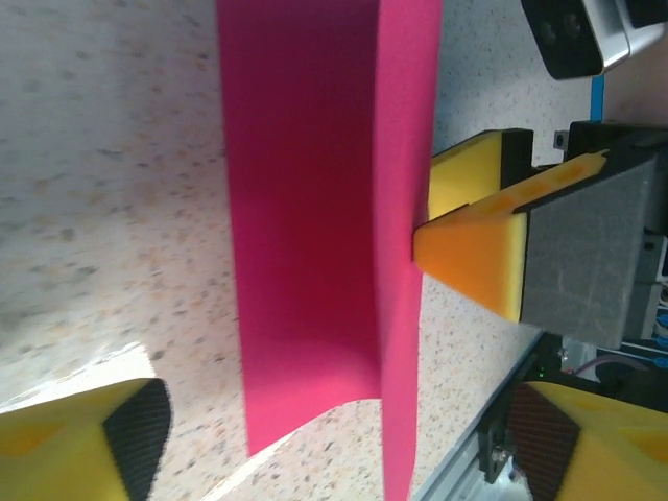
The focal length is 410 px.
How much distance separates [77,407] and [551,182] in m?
0.13

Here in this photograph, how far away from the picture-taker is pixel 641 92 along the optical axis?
0.15 m

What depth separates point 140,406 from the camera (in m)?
0.08

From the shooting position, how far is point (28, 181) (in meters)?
0.10

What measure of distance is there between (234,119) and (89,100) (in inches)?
1.82

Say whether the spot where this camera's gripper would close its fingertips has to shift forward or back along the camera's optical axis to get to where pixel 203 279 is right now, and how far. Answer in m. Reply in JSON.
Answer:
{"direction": "forward", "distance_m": 0.052}

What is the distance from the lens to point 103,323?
12.3 cm

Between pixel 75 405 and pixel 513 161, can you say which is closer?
pixel 75 405

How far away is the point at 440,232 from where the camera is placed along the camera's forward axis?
0.14 m

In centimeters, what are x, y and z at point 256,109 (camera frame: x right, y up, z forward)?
(-2.8, 5.1, 14.7)

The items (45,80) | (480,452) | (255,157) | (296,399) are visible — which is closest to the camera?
(45,80)

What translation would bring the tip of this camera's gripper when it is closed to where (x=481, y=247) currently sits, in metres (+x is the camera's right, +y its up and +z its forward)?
(0.044, 0.035, 0.032)

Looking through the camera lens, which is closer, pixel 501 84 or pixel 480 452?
pixel 501 84

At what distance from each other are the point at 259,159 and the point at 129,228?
0.05 meters

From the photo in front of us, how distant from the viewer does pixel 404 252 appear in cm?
14.4

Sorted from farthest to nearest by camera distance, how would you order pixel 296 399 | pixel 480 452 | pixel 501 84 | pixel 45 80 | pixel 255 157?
pixel 480 452 → pixel 501 84 → pixel 296 399 → pixel 255 157 → pixel 45 80

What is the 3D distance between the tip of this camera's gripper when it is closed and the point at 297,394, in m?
0.10

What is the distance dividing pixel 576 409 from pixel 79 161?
134mm

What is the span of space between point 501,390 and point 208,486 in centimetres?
30.2

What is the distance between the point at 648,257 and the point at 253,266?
5.16 inches

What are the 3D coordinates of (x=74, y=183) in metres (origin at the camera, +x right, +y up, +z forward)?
(-0.073, 0.019, 0.113)

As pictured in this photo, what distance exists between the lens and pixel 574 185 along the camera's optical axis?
115mm

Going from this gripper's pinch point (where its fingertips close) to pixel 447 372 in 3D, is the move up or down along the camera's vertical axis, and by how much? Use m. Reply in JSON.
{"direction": "down", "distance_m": 0.054}

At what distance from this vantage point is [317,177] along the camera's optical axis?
15.8cm

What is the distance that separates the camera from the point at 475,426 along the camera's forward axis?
1.125 feet

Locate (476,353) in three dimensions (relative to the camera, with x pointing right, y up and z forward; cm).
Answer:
(11.4, -8.3, 32.4)

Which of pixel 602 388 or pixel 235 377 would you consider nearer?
pixel 235 377
